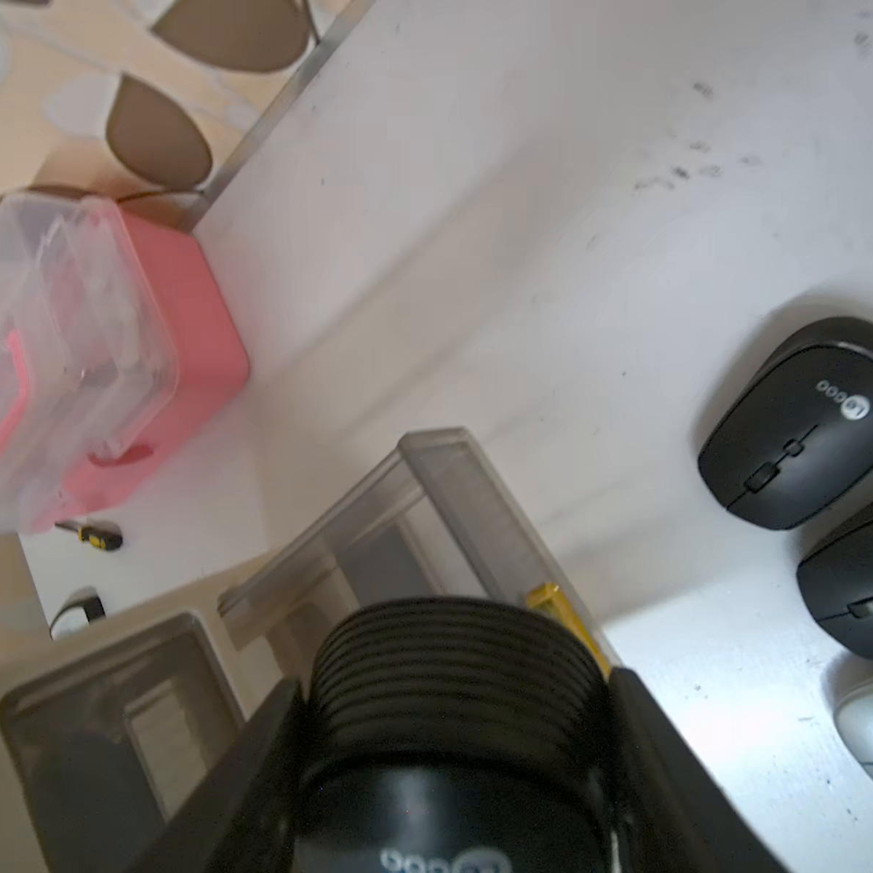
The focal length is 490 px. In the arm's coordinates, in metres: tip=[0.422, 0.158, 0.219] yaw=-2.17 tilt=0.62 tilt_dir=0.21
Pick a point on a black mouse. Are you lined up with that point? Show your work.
Black mouse: at (819, 416)
Going straight down, the gripper lands at: (443, 709)
Offset right in the image ~ 0.090 m
Offset up in the image ~ 0.051 m
Image right, in the arm's axes = (cos(yaw), sin(yaw)) = (cos(-2.17), sin(-2.17)) = (-0.564, -0.826)
Image up, in the arm's axes = (-sin(yaw), cos(yaw)) = (0.826, -0.564)
Move = offset right * image right + offset up * image up = 0.090 * (-0.564, -0.826) + 0.051 * (0.826, -0.564) = (-0.009, -0.103) m
New position = tip + move = (0.422, 0.158) + (-0.009, -0.103) = (0.413, 0.055) m
Distance to move = sqrt((-0.009)**2 + (-0.103)**2) = 0.103 m
Lined up (within 0.02 m)? 0.103 >= 0.02, so no
